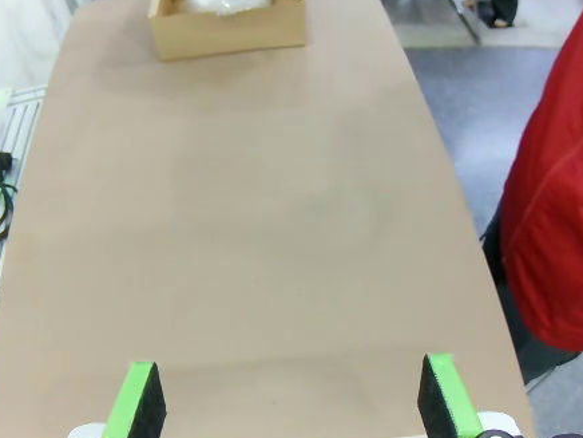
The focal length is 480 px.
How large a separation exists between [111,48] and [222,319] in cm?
55.1

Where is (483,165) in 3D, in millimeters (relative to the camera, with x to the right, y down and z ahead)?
(734, -208, 1765)

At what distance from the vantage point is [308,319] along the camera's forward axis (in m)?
0.506

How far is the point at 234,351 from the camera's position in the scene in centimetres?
49.0

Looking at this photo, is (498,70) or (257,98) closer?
(257,98)

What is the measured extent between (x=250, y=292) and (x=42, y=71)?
188.7 cm

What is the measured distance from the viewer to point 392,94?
2.270ft

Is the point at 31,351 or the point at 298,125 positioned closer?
the point at 31,351

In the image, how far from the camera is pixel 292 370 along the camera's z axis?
1.562 ft

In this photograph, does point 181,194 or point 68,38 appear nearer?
point 181,194

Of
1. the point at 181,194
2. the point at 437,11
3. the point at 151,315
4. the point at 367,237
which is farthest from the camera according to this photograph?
the point at 437,11

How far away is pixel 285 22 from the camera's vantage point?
721mm

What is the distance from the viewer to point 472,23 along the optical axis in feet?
7.445

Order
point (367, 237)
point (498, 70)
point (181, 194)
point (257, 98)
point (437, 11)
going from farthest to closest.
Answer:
1. point (437, 11)
2. point (498, 70)
3. point (257, 98)
4. point (181, 194)
5. point (367, 237)

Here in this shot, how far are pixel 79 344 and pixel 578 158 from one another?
0.603 metres

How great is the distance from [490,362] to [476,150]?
1.488m

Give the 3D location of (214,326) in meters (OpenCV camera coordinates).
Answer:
(-0.082, 0.113, 0.505)

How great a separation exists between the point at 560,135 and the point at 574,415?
1130 mm

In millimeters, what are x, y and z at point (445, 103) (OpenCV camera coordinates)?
(647, -484, 1943)

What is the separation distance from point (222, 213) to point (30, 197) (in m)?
0.285

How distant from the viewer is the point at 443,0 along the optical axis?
94.34 inches

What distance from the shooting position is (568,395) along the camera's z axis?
1.266 m

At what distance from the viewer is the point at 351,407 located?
45.2cm
